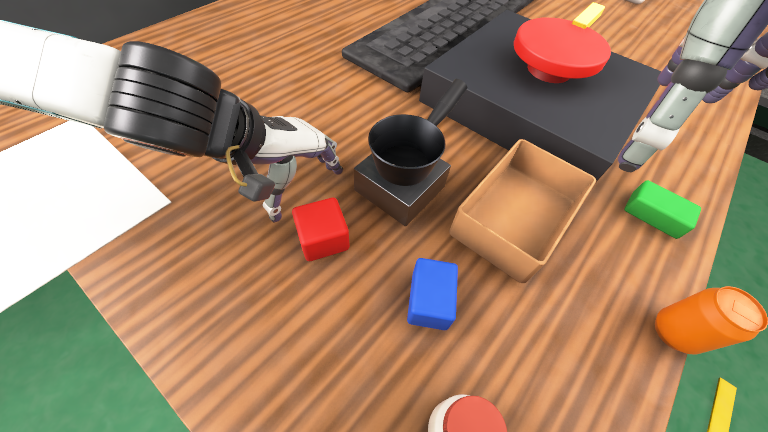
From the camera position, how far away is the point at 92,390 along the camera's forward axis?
1.008 metres

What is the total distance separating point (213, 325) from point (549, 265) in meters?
0.430

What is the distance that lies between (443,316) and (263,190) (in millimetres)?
226

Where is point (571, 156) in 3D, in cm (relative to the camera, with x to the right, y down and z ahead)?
(28.2, -9.0, 50.7)

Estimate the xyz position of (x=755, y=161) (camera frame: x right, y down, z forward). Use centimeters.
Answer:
(190.9, -28.0, 173.2)

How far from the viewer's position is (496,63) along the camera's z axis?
0.599 m

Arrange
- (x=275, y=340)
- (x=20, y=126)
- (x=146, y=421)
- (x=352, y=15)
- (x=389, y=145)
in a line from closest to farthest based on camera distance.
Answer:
(x=275, y=340) → (x=389, y=145) → (x=20, y=126) → (x=352, y=15) → (x=146, y=421)

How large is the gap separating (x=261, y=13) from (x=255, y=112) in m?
0.615

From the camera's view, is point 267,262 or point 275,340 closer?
point 275,340

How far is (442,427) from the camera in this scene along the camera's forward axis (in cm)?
30.1

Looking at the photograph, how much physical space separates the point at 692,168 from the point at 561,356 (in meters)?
0.445

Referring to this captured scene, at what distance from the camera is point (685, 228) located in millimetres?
470

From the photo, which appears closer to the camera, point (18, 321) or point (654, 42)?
point (654, 42)

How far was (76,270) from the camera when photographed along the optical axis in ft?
1.368

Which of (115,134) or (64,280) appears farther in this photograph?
(64,280)

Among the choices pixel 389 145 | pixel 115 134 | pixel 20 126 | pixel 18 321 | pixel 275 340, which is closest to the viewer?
pixel 115 134

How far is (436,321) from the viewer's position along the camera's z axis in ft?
1.226

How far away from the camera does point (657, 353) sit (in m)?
0.398

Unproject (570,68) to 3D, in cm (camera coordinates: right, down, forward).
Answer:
(28.4, -22.4, 51.3)

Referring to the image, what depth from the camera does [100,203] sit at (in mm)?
470

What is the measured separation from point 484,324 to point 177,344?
1.157 ft

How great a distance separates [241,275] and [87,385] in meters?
1.024

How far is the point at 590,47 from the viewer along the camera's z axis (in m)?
0.540
